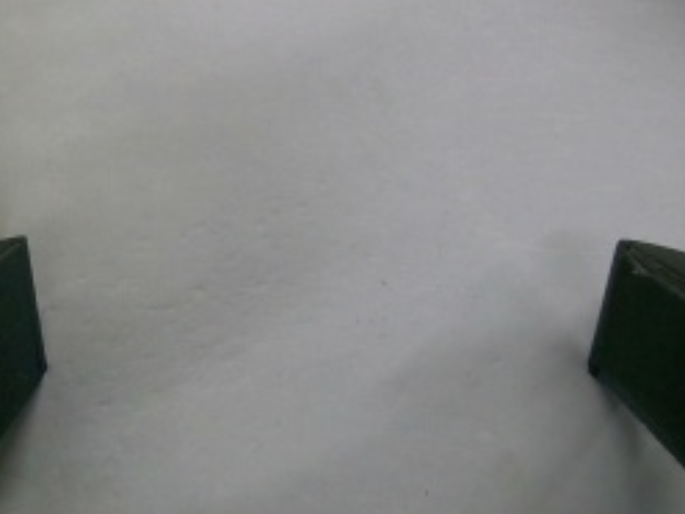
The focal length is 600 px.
(1) From this vantage point, how far off is the point at <382, 366>?
Solution: 9.9 cm or so.
(2) From this vantage point, how far off is the point at <495, 407>?
Solution: 9.9 cm or so.
(3) From this vantage point, how far off is the point at <465, 131>?
Solution: 12.3 cm or so.
(4) From this vantage point, how far off is the point at <423, 487>?
Solution: 9.1 cm or so.
(5) From this vantage point, how far off is the point at <191, 81>?
Solution: 12.2 cm or so.
(6) From this vantage point, how far off is the point at <100, 399>?
Solution: 9.2 cm or so.
(7) How far does the camera sit from the point at <504, 379>?
Solution: I'd estimate 10.1 cm.
(8) distance from the point at <191, 81> to the point at <504, 379>?
Solution: The distance is about 8.3 cm.
